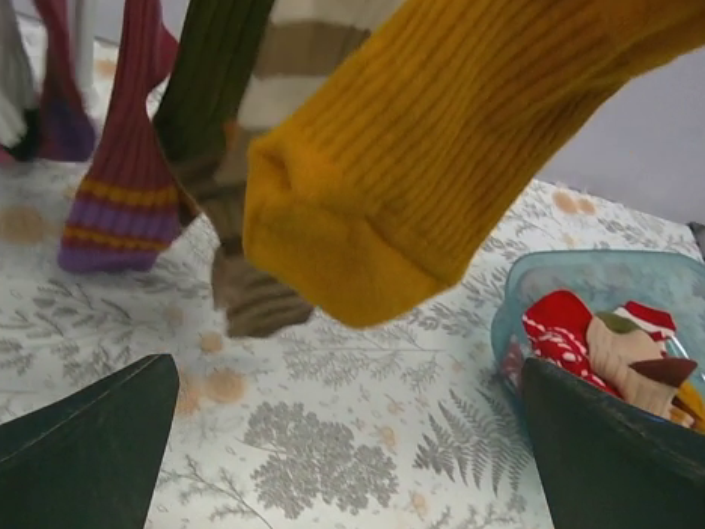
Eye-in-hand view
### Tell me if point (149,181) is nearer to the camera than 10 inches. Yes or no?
No

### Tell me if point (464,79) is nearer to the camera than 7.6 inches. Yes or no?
Yes

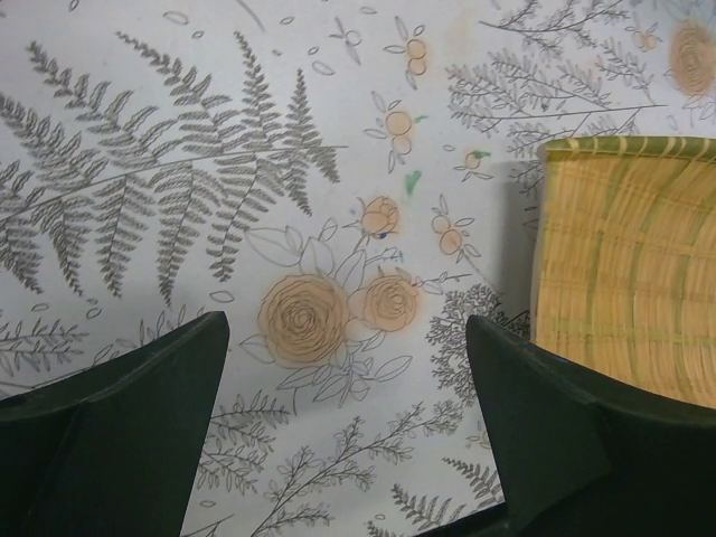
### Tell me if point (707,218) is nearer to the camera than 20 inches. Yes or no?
Yes

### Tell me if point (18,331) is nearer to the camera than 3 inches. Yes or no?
No

